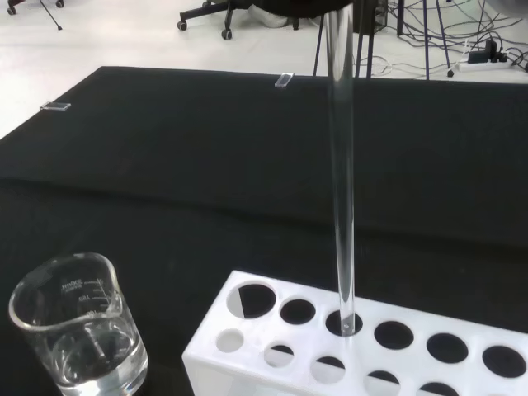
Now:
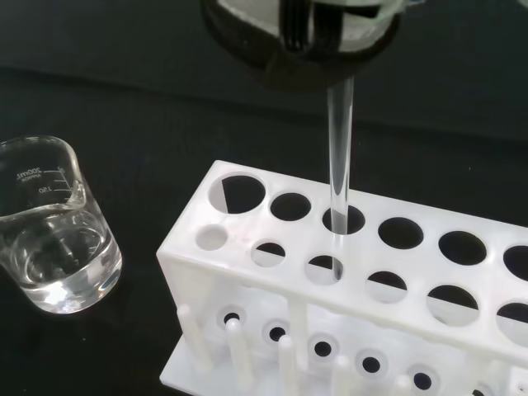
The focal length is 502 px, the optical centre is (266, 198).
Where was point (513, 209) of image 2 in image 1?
[503, 309]
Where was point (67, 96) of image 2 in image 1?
[100, 210]
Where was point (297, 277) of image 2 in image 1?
[304, 376]
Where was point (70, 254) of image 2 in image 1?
[102, 355]
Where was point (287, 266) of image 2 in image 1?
[295, 367]
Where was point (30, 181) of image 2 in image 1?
[73, 291]
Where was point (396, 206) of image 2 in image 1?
[389, 311]
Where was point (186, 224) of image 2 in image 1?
[207, 329]
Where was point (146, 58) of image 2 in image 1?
[170, 174]
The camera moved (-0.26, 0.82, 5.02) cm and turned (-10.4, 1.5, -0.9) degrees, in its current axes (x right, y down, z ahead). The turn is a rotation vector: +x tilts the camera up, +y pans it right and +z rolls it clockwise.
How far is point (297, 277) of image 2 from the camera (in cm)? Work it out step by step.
Same point in image 1: (304, 376)
Lens distortion: small
Without the rotation = (304, 376) rotated by (10.4, -1.5, 0.9) degrees = (287, 279)
Disparity in x = 287 − 297 = -10 px
Pixels from centre = 287 − 266 = 21 px
Depth = (focal length × move right − pixels from centre × move ahead) ÷ disparity = (502 × (-0.26) − 21 × 5.02) ÷ (-10) = (-130.52 − 105.42) ÷ (-10) = -235.94 ÷ (-10) = 23.6 cm
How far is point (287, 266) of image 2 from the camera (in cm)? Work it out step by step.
Same point in image 1: (295, 367)
Lens distortion: small
Without the rotation = (295, 367) rotated by (10.4, -1.5, 0.9) degrees = (279, 271)
Disparity in x = 279 − 287 = -8 px, too small to triangulate
Estimated depth ≈ 23.8 cm
